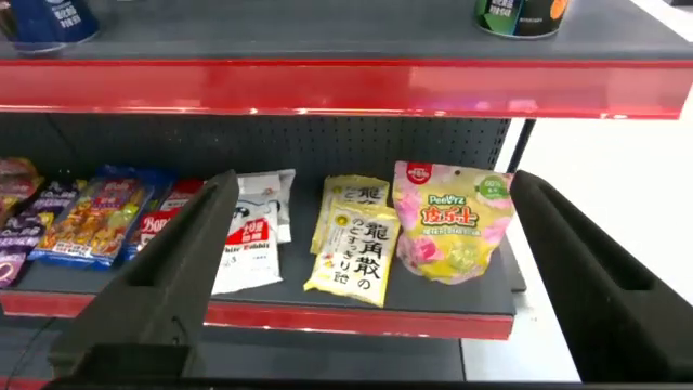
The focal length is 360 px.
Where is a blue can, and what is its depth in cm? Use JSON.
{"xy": [44, 25], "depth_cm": 25.8}
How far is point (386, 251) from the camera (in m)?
0.608
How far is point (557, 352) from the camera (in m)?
0.962
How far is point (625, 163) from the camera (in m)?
1.470
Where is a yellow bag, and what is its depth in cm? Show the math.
Position in the image: (354, 258)
Edges: (324, 243), (391, 258)
Apparent size = sqrt((391 - 324)^2 + (258 - 243)^2) = 69 px
Real size: about 11.8 cm
Distance from the camera = focal length * real size / apparent size = 360 * 11.8 / 69 = 61.6 cm
